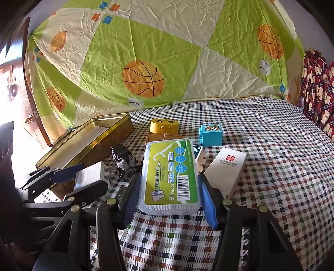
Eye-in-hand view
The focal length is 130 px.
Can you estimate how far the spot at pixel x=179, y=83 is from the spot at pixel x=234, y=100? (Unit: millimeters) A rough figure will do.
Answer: 212 millimetres
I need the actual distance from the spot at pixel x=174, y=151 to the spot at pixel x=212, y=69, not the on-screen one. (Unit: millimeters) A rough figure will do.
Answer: 397 millimetres
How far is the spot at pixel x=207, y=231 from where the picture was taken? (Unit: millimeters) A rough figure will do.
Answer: 107 millimetres
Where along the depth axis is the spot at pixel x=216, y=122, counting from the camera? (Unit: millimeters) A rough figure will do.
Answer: 304 millimetres
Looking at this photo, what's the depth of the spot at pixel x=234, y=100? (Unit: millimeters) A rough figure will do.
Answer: 406 millimetres
